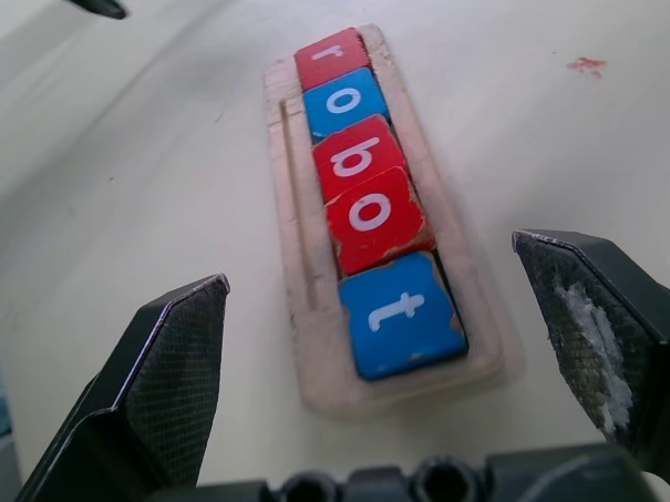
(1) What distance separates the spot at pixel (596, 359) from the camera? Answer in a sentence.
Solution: It's about 7.2 centimeters away.
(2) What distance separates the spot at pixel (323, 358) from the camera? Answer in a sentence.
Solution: It's about 13.3 centimeters away.
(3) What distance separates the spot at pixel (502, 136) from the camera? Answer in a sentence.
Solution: It's about 16.1 centimeters away.
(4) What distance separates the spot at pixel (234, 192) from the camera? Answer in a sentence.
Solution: It's about 17.9 centimeters away.
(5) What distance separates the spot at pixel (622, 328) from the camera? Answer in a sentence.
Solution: It's about 6.4 centimeters away.
